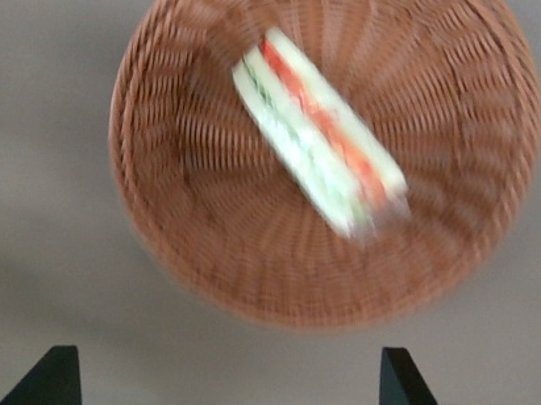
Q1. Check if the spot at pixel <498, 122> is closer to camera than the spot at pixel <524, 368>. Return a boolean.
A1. True

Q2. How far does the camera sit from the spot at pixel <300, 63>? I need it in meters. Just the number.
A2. 0.325

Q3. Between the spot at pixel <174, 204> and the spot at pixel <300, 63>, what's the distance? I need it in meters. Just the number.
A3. 0.148

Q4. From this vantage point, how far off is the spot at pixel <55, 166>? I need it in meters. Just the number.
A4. 0.419

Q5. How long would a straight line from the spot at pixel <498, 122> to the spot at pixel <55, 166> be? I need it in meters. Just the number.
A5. 0.343

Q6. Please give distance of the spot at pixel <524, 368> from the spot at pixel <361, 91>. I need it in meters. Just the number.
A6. 0.313

